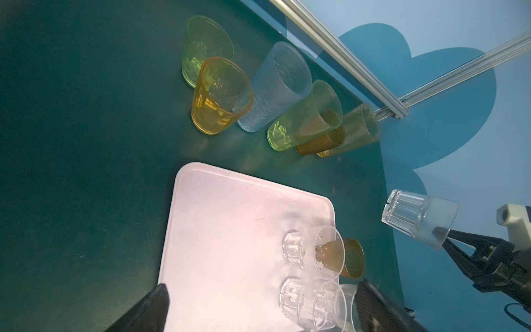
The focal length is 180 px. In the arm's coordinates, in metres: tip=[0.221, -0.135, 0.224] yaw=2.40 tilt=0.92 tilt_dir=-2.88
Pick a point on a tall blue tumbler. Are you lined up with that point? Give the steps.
Tall blue tumbler: pixel (281, 82)
Spot straight below the gripper: (172, 259)
Error right in the image ≈ 0.090 m
Error up in the image ≈ 0.223 m
Image right, in the arm's axes = (cos(yaw), sin(yaw)) = (cos(2.40), sin(2.40)) = (-0.737, 0.675)
Image up, in the arm's axes = (-sin(yaw), cos(yaw)) = (-0.675, -0.737)
Move = error right · image right + error up · image up = 0.090 · (-0.737, 0.675) + 0.223 · (-0.675, -0.737) = (-0.217, -0.104) m
Goal = tip + move = (0.221, -0.135) + (-0.217, -0.104) = (0.004, -0.239) m
Length of the move = √((-0.217)² + (-0.104)²) = 0.241 m
Lined up (within 0.02 m)? 0.241 ≥ 0.02, so no
